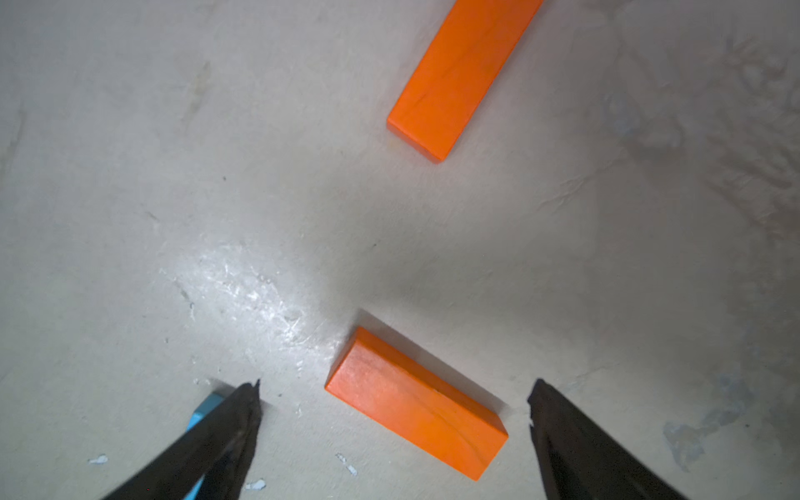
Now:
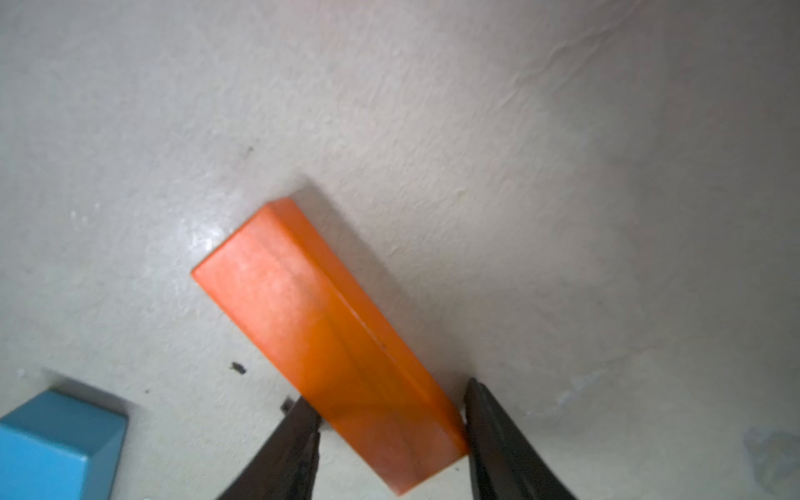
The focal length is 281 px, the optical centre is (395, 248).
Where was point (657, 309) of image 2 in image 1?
[604, 343]
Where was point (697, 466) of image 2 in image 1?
[637, 450]
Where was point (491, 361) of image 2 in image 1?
[506, 375]
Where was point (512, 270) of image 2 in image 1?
[519, 318]
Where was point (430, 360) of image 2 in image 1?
[468, 374]
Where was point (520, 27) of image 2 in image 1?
[523, 191]
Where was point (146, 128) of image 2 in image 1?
[316, 232]
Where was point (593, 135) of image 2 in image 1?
[562, 244]
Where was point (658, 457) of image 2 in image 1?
hidden
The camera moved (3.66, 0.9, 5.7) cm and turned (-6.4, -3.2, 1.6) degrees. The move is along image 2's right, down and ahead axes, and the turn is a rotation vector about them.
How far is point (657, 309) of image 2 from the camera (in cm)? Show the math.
In image 1: (604, 343)
Lens distortion: small
Corrected for the turn = (604, 343) rotated by (6.4, 3.2, -1.6) degrees = (625, 306)
Disparity in x = 625 - 657 = -32 px
Pixels from centre = 625 - 395 = 230 px
Depth = (focal length * move right - pixels from centre * move ahead) / disparity = (281 * 3.66 - 230 * 5.7) / (-32) = (1028.46 - 1311) / (-32) = -282.54 / (-32) = 8.8 cm
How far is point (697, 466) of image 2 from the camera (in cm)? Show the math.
In image 1: (637, 450)
Lens distortion: small, but non-square pixels can throw off triangulation
Estimated depth: about 10.4 cm
